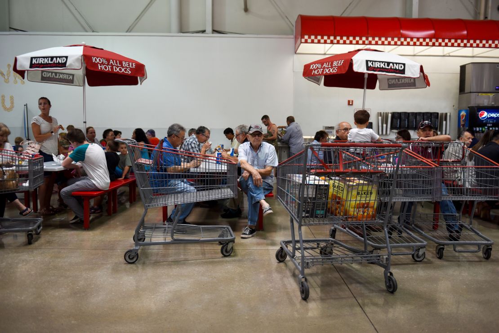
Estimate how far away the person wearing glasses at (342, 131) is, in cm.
563.3
